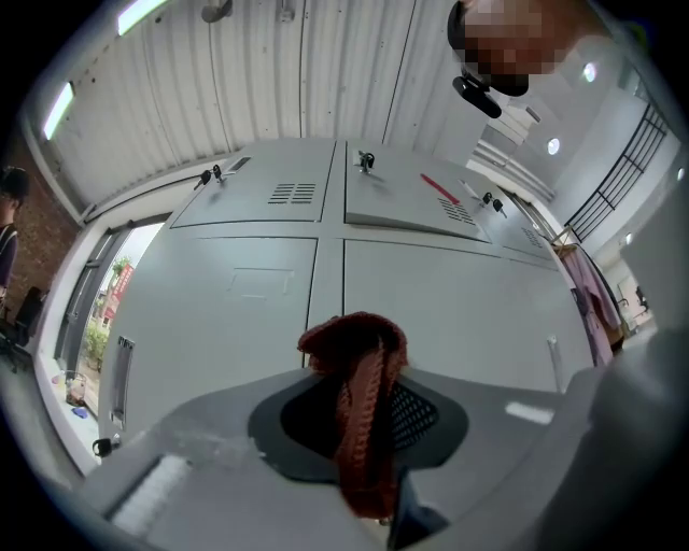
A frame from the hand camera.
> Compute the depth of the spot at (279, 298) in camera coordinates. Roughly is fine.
14 cm or so.
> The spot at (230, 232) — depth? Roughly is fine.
About 18 cm.
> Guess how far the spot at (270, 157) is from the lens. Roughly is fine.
About 32 cm.
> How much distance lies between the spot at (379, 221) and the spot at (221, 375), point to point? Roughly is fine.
Looks like 24 cm.
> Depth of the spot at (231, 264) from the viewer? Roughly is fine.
Around 16 cm.
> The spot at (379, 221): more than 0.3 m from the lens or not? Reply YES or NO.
NO.
